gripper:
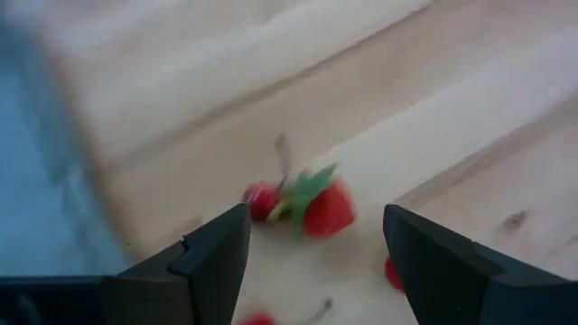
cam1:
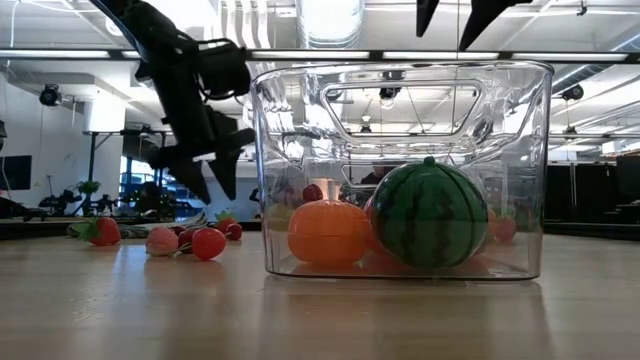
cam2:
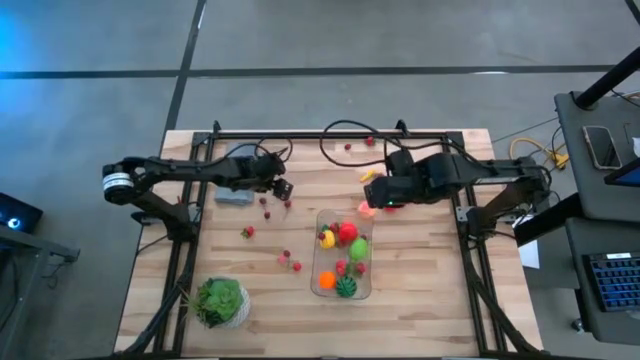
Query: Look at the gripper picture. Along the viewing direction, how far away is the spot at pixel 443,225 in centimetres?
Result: 17.2 centimeters
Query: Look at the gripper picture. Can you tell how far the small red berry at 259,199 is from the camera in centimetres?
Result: 14.7 centimeters
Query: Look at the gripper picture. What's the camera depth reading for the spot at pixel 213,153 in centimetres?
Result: 16.4 centimeters
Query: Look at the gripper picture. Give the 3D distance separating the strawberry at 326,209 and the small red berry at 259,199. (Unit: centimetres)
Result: 3.4 centimeters
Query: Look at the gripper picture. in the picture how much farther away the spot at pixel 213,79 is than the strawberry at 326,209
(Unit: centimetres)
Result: 2.7 centimeters
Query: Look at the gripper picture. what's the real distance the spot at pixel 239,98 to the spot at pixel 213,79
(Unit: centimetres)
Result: 1.9 centimeters
